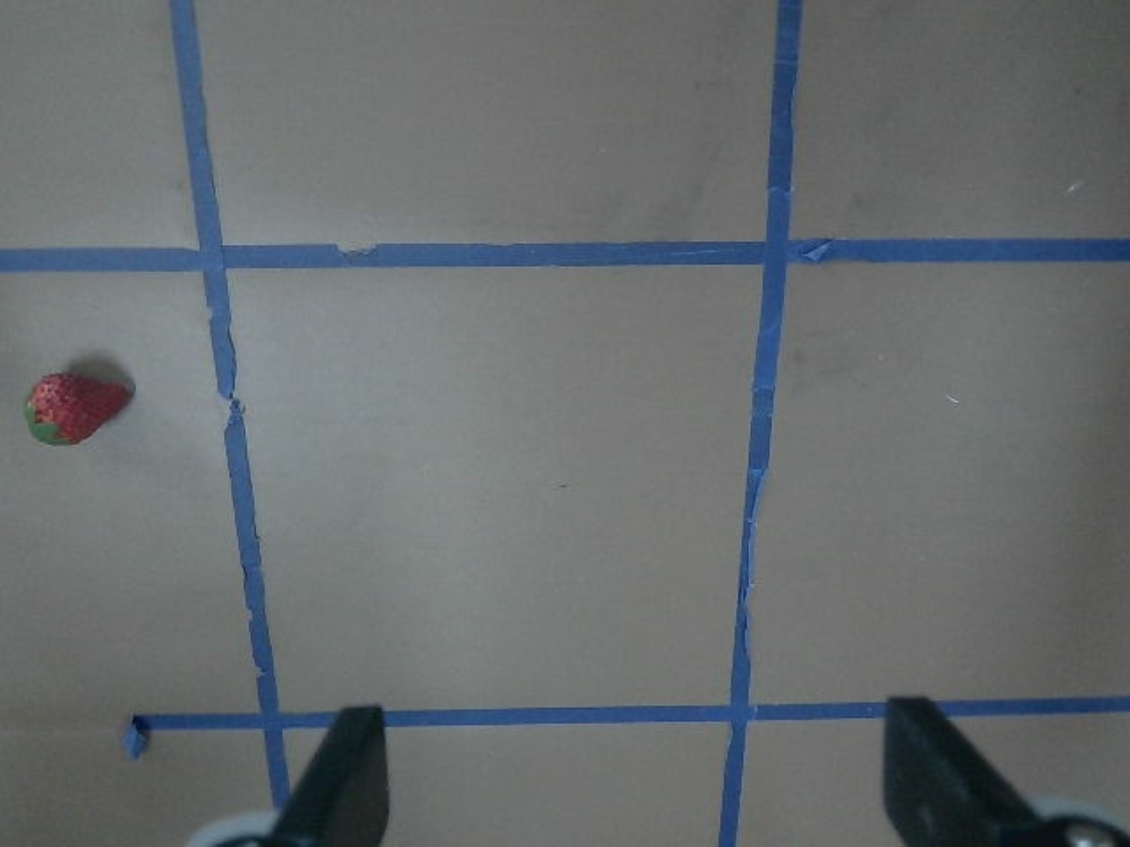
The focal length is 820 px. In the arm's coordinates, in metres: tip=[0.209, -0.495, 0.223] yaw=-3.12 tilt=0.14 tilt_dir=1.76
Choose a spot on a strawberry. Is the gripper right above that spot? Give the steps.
Strawberry: at (67, 404)
Going straight down, the gripper lands at: (585, 432)
Error right in the picture ≈ -0.217 m
Error up in the picture ≈ 0.026 m
Picture right, in the arm's axes = (cos(yaw), sin(yaw)) = (cos(-3.12), sin(-3.12)) = (-1.000, -0.022)
Picture up, in the arm's axes = (-sin(yaw), cos(yaw)) = (0.022, -1.000)
Move = error right × picture right + error up × picture up = -0.217 × (-1.000, -0.022) + 0.026 × (0.022, -1.000) = (0.218, -0.021) m
Target = tip + move = (0.209, -0.495) + (0.218, -0.021) = (0.427, -0.516) m
Distance to move = √(0.218² + (-0.021)²) = 0.219 m
Lined up (within 0.02 m)? 0.219 ≥ 0.02, so no
